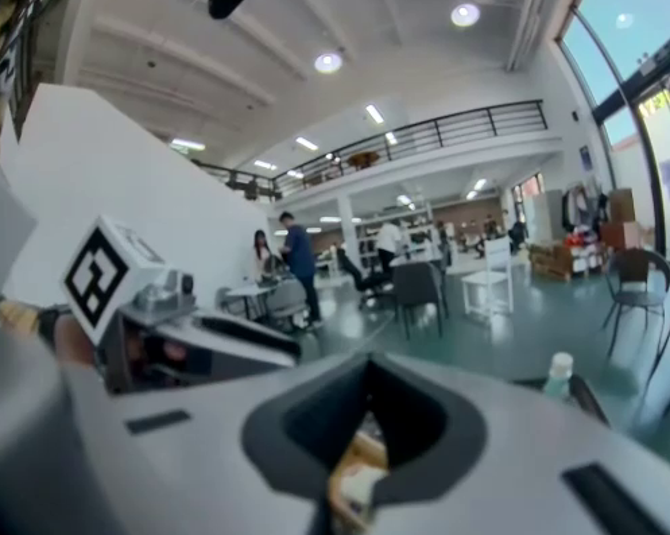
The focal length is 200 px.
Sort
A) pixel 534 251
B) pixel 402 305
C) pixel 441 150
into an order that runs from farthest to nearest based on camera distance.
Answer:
pixel 441 150
pixel 534 251
pixel 402 305

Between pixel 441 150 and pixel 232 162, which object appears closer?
pixel 441 150

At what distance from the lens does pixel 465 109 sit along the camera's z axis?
3200mm

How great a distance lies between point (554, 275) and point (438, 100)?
443.6 centimetres

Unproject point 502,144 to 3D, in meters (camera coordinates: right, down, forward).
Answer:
(3.170, -2.404, 2.732)

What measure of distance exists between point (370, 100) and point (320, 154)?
421.8 centimetres

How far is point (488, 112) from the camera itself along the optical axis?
2.84m

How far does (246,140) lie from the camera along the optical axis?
6.33m

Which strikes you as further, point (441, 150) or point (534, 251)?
point (441, 150)

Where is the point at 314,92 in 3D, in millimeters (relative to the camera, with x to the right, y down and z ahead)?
(-756, -4947, 4707)

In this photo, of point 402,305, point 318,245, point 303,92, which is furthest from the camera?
point 318,245

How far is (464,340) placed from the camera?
1.55 m

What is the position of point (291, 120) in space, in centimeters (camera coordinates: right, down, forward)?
(-144.1, -438.8, 533.5)

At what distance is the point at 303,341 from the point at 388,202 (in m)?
5.12

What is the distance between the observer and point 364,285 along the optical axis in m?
3.21

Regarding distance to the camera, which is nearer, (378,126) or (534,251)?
(534,251)

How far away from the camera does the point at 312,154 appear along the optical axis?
26.187 ft

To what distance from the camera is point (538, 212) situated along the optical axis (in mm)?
3235

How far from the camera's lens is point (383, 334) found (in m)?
2.13

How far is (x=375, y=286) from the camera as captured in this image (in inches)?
126.25

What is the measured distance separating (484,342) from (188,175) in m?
4.16

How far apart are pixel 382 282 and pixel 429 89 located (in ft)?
15.24

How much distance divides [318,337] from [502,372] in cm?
196.1
